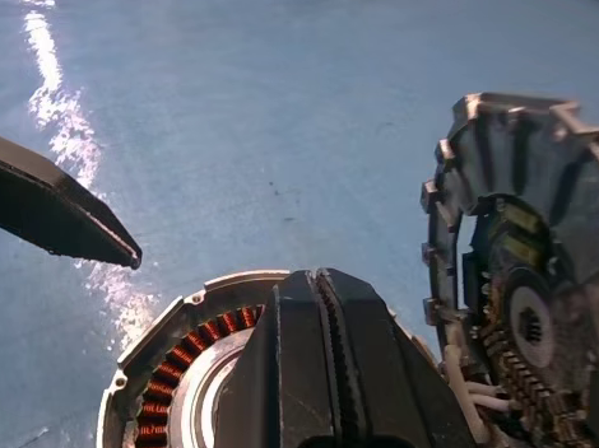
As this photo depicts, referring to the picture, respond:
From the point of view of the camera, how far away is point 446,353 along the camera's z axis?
0.136m

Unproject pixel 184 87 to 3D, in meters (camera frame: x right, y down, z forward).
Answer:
(-0.071, -0.084, 0.305)

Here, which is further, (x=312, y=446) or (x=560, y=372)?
(x=560, y=372)

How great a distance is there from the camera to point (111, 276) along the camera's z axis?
198 mm

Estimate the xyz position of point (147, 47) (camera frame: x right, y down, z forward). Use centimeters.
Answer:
(-10.4, -12.1, 33.8)

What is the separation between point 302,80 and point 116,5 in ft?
0.578

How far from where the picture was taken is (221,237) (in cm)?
22.0

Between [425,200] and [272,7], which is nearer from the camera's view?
[425,200]

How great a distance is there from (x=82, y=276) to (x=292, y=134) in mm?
136

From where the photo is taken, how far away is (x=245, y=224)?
22.7 centimetres

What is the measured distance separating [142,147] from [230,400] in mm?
217

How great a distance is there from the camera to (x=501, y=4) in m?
0.423

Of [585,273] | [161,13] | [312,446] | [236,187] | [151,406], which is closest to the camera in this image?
[312,446]

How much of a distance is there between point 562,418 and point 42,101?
11.62 inches

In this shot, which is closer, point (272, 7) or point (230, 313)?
point (230, 313)

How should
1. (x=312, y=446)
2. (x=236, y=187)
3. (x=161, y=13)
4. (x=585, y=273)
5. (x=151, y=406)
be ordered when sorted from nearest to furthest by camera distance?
(x=312, y=446)
(x=585, y=273)
(x=151, y=406)
(x=236, y=187)
(x=161, y=13)

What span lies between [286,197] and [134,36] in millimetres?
194

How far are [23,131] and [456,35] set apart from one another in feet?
0.992

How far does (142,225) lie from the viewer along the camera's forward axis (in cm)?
22.0

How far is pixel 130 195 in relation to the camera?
0.233m

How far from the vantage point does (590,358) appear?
0.082m

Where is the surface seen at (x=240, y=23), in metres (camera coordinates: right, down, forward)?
(-0.044, -0.149, 0.372)

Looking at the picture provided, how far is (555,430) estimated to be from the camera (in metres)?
0.097
